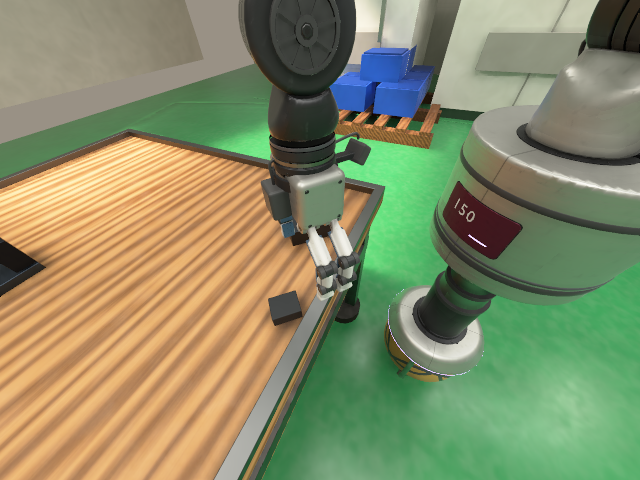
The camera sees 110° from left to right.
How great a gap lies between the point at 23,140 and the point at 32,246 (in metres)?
4.685

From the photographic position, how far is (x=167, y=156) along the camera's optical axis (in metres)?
0.992

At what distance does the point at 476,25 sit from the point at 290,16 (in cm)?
386.4

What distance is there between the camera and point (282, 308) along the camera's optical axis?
451mm

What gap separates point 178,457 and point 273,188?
416mm

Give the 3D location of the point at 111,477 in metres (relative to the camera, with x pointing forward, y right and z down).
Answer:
(0.317, -0.294, 0.335)

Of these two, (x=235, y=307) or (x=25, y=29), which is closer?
(x=235, y=307)

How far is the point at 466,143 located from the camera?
43.7cm

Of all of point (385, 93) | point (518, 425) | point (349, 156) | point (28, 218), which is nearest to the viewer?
point (349, 156)

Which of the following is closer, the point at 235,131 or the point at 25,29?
the point at 235,131

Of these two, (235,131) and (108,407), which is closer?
(108,407)

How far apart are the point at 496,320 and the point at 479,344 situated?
0.616m

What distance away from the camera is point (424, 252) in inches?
63.77

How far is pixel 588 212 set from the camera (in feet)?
0.983

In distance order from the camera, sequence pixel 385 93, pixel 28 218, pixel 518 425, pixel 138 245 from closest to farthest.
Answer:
pixel 138 245 → pixel 28 218 → pixel 518 425 → pixel 385 93

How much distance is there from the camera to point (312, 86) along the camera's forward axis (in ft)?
0.517

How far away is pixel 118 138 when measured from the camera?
1122 millimetres

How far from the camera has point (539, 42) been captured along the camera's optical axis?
8.007 ft

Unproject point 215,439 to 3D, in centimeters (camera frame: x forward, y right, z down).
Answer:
(34.1, -15.9, 30.3)

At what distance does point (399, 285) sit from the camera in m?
1.442

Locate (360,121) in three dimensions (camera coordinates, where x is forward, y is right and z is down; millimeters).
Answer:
(2891, 521, -1525)

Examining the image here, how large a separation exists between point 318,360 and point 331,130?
1203mm

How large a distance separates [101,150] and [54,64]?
699.9 cm
